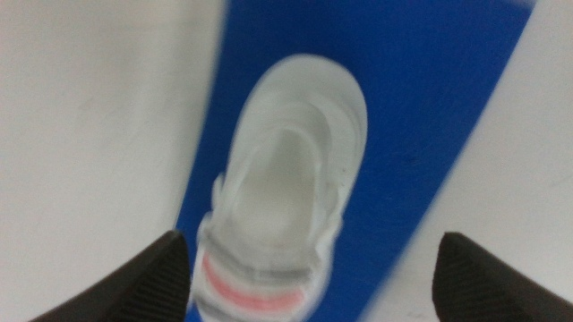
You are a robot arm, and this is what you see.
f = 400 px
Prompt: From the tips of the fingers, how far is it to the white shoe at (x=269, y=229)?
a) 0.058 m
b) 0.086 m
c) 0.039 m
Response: a

